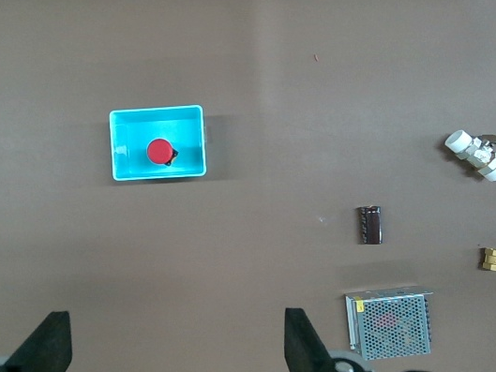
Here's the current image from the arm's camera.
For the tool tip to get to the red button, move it 0.056 metres left, 0.076 metres up and 0.387 metres forward.
